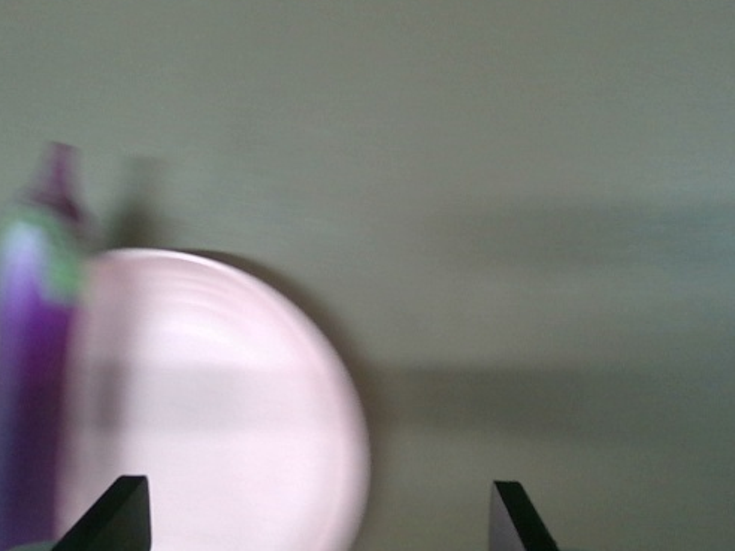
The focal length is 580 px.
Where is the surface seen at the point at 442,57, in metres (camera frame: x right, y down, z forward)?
(0.036, -0.104, 0.280)

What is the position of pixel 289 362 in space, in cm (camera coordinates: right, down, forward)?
(-3.9, 4.3, 28.6)

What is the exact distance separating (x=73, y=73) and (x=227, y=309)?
0.478ft

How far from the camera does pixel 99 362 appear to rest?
0.30 m

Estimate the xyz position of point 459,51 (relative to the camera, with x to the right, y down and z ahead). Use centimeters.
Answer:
(4.4, -10.6, 27.9)

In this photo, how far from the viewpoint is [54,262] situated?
0.780ft

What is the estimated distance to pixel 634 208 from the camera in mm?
276

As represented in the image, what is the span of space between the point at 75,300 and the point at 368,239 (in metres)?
0.14

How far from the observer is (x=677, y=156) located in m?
0.27

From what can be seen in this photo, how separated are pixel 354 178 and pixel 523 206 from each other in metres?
0.08

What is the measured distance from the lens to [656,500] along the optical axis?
0.28 meters

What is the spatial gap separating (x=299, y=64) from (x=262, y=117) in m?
0.03

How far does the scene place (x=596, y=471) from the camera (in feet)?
0.94

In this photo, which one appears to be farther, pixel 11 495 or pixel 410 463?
pixel 410 463

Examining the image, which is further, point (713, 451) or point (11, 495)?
point (713, 451)

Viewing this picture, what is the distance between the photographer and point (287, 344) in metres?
0.28

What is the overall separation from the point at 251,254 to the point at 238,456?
10.4 cm

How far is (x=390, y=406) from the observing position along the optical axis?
11.46 inches

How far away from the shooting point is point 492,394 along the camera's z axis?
0.942ft

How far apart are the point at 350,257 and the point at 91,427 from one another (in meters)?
0.16
